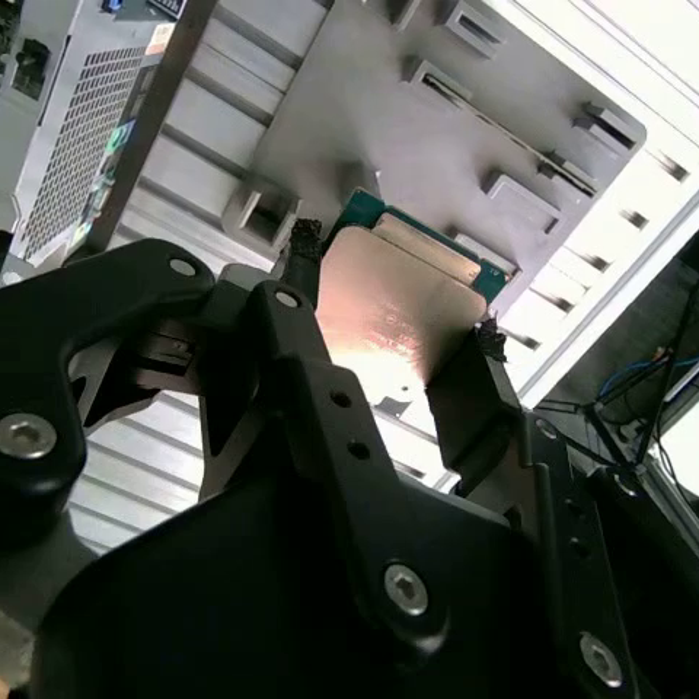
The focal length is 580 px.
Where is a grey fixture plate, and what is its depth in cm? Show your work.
Location: (351, 112)
Edges: (303, 64), (586, 212)
Span in the image = sqrt((586 - 303)**2 + (212 - 64)**2) = 319 px
Physical span ~ 21.5 cm
Distance from the camera = focal length * physical span / span in the image = 580 * 21.5 / 319 = 39.1 cm
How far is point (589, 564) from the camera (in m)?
0.082
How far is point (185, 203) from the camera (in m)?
0.404
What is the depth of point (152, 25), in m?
0.292
